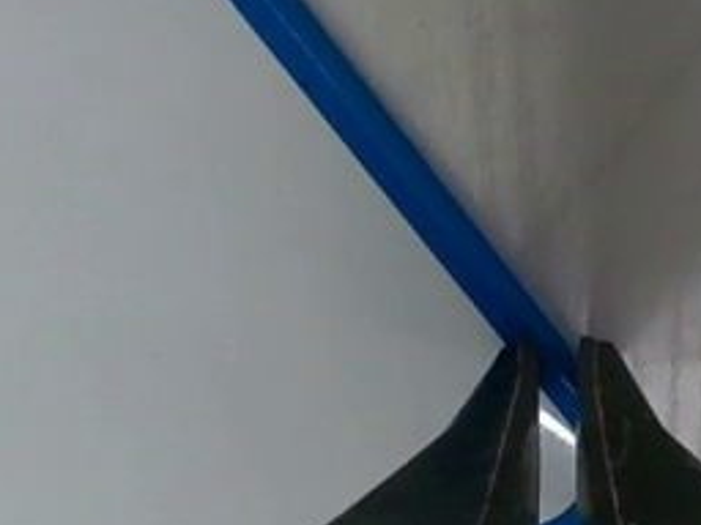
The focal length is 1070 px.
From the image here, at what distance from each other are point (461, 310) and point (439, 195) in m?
0.019

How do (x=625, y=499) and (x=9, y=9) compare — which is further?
(x=9, y=9)

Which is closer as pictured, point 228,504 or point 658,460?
point 658,460

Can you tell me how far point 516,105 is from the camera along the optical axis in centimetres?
13.5

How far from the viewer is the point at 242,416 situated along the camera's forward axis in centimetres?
17.9

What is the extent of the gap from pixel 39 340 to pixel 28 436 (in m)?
0.023

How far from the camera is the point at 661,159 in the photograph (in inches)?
5.18

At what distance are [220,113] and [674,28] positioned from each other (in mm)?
62

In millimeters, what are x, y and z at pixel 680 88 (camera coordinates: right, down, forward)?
(40, -21, 126)

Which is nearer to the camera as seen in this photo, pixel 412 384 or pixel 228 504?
pixel 412 384

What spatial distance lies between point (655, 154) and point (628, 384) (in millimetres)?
31

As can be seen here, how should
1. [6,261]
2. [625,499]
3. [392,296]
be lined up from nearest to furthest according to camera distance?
[625,499]
[392,296]
[6,261]

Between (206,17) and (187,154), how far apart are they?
0.021m

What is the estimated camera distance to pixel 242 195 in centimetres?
15.5

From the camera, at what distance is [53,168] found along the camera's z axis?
0.163 metres

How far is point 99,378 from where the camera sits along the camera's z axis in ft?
0.605

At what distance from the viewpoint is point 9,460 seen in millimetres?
203

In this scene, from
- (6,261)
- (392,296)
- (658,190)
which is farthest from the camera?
(6,261)

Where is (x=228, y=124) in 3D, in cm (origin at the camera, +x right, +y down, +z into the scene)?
(-1.6, -1.9, 14.9)

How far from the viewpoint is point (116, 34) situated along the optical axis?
147 mm

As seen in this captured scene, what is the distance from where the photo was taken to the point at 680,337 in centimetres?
14.5

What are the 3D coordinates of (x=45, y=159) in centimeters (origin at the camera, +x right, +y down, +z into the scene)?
(-4.2, -1.5, 16.3)
